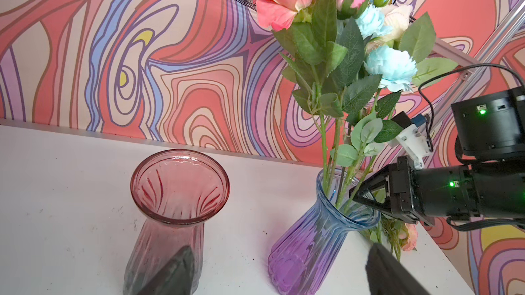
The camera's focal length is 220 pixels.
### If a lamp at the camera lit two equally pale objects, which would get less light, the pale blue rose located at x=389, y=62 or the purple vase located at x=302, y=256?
The purple vase.

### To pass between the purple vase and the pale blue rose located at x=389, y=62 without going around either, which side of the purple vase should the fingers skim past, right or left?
Right.

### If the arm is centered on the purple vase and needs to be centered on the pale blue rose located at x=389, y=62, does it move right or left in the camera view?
Right.

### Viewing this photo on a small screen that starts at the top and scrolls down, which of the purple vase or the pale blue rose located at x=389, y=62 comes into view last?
The purple vase.

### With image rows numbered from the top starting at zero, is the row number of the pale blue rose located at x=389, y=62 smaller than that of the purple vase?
Yes.

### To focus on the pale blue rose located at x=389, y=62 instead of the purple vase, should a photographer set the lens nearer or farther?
Nearer.

